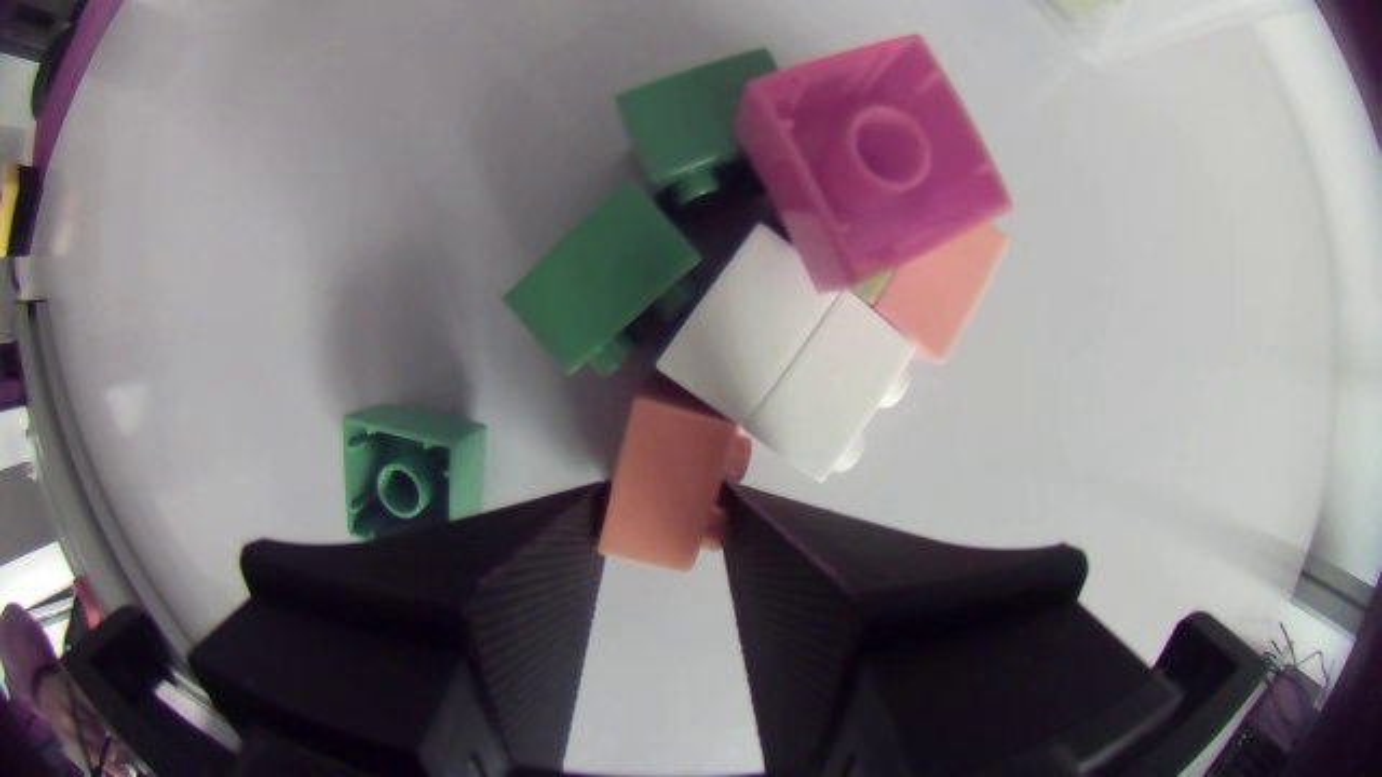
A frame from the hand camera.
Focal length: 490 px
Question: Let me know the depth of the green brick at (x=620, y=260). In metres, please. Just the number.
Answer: 0.083

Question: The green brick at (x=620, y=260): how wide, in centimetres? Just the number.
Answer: 1.8

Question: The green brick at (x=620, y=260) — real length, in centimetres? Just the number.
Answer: 3.1

